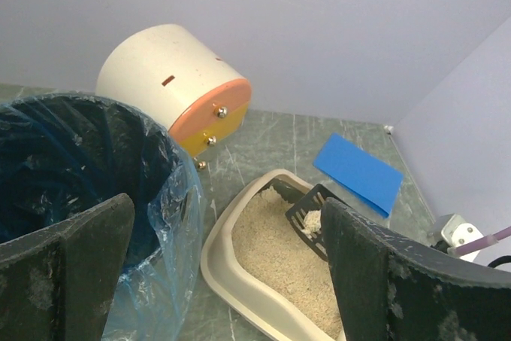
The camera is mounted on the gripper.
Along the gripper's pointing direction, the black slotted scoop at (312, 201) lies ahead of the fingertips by 21.3 cm.
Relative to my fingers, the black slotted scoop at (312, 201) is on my right.
